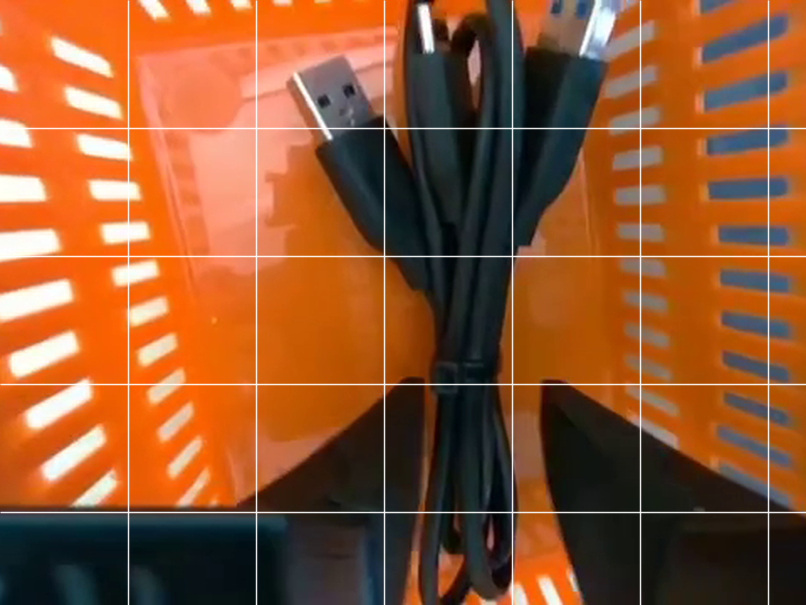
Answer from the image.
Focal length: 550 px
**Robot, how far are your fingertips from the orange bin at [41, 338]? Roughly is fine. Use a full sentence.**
Right now, the orange bin at [41, 338] is 7 centimetres from the gripper tips.

